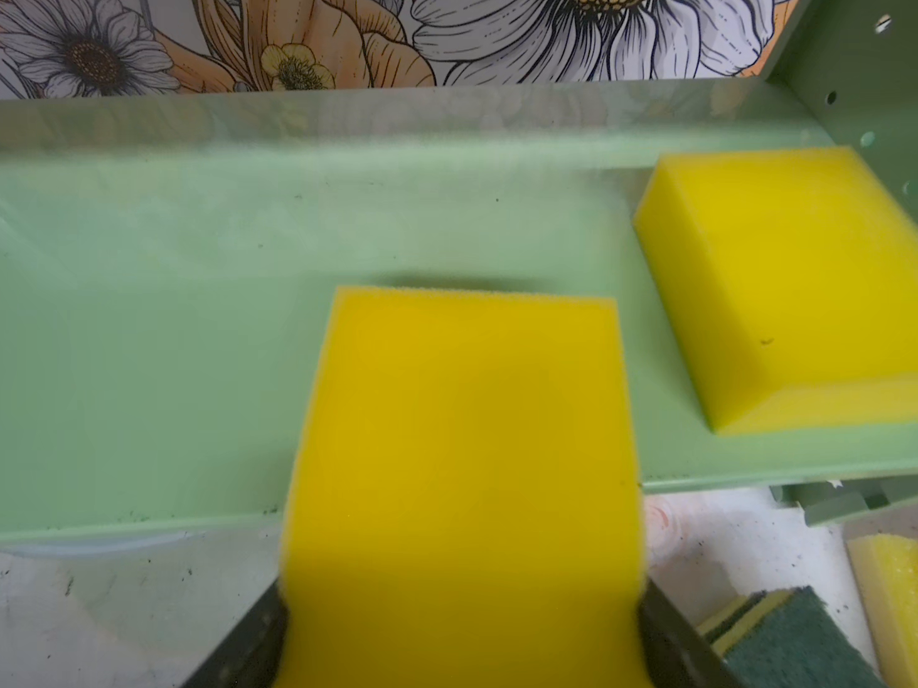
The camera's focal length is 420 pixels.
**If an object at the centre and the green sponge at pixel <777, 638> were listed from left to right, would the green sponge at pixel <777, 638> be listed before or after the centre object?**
After

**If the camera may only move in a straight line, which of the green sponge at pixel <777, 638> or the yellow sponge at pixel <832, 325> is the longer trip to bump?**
The green sponge

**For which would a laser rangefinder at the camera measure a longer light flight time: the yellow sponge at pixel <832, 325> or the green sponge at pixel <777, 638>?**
The green sponge

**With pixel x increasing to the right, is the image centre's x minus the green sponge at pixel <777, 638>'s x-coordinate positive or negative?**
Negative

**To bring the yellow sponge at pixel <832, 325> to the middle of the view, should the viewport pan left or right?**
Right

